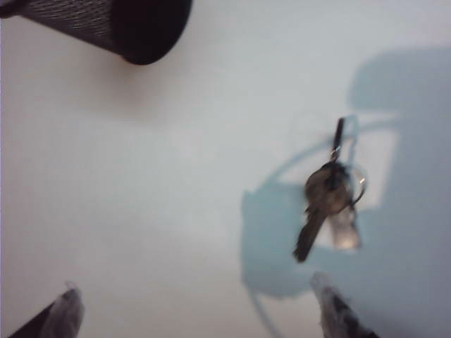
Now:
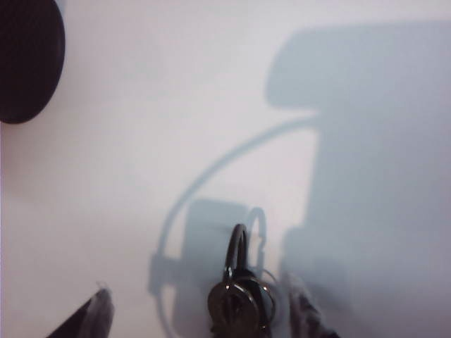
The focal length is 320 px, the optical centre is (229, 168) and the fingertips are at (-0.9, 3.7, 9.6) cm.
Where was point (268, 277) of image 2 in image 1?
[358, 168]
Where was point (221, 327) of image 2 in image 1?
[318, 203]
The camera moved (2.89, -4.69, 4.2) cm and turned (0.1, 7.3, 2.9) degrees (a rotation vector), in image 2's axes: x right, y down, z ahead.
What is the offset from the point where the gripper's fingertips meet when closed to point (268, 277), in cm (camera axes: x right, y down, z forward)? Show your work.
Same point in image 1: (358, 168)
Lens distortion: small
Corrected for the turn = (358, 168) rotated by (-0.1, -7.3, -2.9) degrees = (313, 163)
Parallax in y = 163 - 277 = -114 px
Pixels from centre = 163 - 168 = -5 px
Depth = (focal length * move down - pixels from centre * move ahead) / parallax = (320 * (-4.69) - (-5) * 4.2) / (-114) = (-1500.8 - (-21)) / (-114) = -1479.8 / (-114) = 13.0 cm
Right of the camera = (x - centre x) * depth / focal length = (268 - 229) * 13.0 / 320 = 1.6 cm
Down from the camera = (y - centre y) * depth / focal length = (277 - 168) * 13.0 / 320 = 4.4 cm
Offset = (right, down, depth) - fingertips = (1.6, 4.4, 13.0) - (-0.9, 3.7, 9.6) = (2.5, 0.7, 3.4) cm
Is that point where the fingertips would close? no
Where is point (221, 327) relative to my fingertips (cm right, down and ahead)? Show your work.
Same point in image 1: (318, 203)
Lens distortion: small
Corrected for the turn = (318, 203) rotated by (-0.1, -7.3, -2.9) degrees = (277, 199)
Parallax in y = 199 - 327 = -128 px
Pixels from centre = 199 - 168 = 31 px
Depth = (focal length * move down - pixels from centre * move ahead) / parallax = (320 * (-4.69) - 31 * 4.2) / (-128) = (-1500.8 - 130.2) / (-128) = -1631 / (-128) = 12.7 cm
Right of the camera = (x - centre x) * depth / focal length = (221 - 229) * 12.7 / 320 = -0.3 cm
Down from the camera = (y - centre y) * depth / focal length = (327 - 168) * 12.7 / 320 = 6.3 cm
Offset = (right, down, depth) - fingertips = (-0.3, 6.3, 12.7) - (-0.9, 3.7, 9.6) = (0.6, 2.6, 3.1) cm
Is that point where the fingertips would close? no
